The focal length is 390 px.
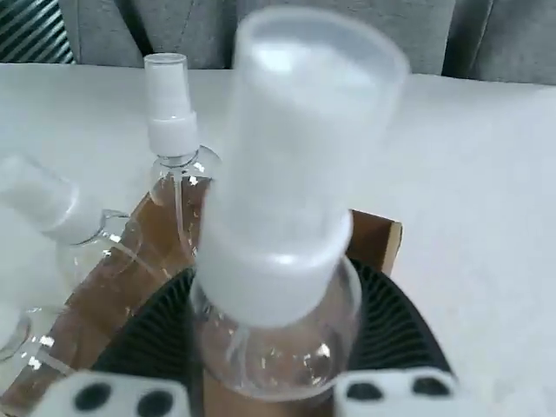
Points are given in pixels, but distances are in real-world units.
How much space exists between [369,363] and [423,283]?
7.08 inches

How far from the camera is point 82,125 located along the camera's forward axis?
366 millimetres

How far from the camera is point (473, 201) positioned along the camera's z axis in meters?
0.289

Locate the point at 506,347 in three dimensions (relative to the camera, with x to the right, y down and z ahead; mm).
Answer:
(127, 80, 226)

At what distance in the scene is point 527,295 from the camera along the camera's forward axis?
24.4 centimetres

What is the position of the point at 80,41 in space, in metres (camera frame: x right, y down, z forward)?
(-0.234, -0.191, 0.449)

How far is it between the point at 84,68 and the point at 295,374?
17.22 inches

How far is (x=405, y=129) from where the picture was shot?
339 mm

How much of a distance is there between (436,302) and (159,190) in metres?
0.177

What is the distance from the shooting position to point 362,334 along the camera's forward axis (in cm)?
9.6

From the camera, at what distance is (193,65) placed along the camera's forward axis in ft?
1.451

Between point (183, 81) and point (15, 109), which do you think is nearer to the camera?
point (183, 81)

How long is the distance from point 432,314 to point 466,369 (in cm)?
3.4

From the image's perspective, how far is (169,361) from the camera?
8.8 centimetres

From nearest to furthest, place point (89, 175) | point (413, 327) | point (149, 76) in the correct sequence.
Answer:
point (413, 327) → point (149, 76) → point (89, 175)

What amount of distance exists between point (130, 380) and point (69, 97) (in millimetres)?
397

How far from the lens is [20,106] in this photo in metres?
0.389

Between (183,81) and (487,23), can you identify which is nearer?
(183,81)

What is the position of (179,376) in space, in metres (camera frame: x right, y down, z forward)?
(-0.023, 0.036, 0.085)

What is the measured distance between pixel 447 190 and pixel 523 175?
0.061 meters

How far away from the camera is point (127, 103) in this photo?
382 millimetres

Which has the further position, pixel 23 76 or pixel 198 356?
pixel 23 76

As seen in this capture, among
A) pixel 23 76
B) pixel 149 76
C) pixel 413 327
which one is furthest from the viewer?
pixel 23 76
